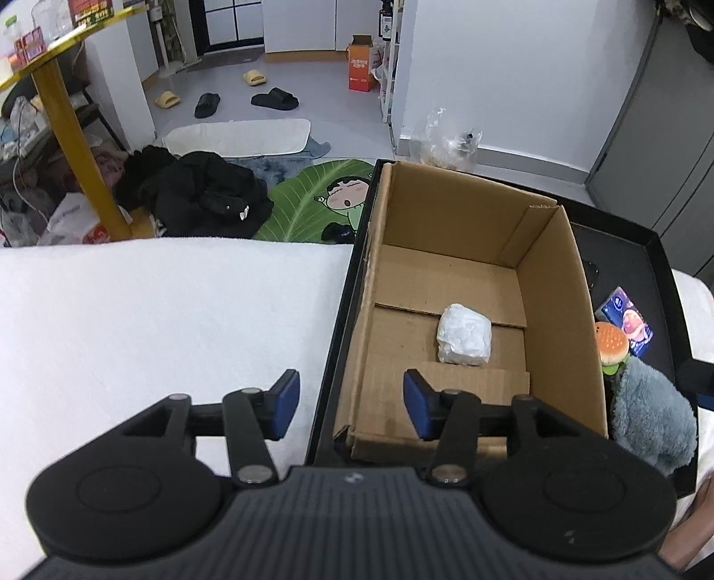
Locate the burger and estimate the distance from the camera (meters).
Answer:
(612, 342), 0.232 meters

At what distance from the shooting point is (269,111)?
136.9 cm

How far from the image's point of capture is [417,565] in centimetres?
3.7

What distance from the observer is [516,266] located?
0.301 meters

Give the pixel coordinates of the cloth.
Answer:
(652, 420)

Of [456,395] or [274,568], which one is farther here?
[456,395]

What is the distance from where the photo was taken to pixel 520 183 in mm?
1158

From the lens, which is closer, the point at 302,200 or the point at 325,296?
the point at 325,296

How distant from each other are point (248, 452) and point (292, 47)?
7.999 ft

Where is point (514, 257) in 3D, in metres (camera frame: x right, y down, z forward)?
(0.156, -0.038, 0.290)

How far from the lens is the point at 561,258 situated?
0.730ft

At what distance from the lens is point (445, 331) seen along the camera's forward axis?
0.249 meters

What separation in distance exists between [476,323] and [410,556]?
0.735 feet

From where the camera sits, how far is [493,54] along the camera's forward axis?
808 mm

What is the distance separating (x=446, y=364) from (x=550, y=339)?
0.283ft

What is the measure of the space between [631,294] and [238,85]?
206.5cm

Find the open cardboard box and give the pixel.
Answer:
(560, 312)

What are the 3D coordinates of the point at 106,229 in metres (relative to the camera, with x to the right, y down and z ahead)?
(-0.756, -0.208, 0.805)

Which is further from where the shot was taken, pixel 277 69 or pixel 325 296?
pixel 277 69

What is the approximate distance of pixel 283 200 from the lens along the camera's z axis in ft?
3.350
